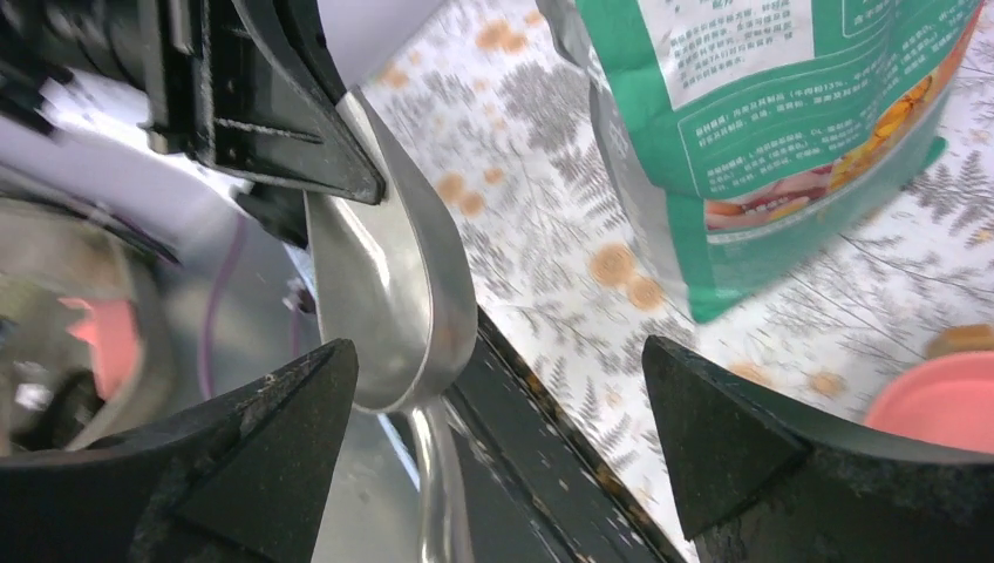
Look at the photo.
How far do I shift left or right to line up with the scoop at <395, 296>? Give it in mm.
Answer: left: 49 millimetres
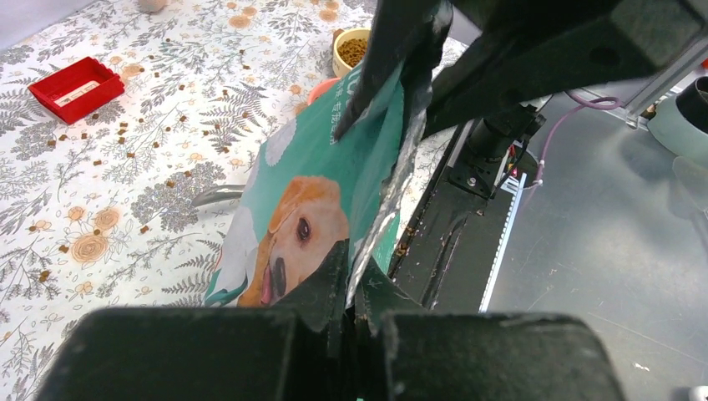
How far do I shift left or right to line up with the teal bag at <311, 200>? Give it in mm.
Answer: left: 21 millimetres
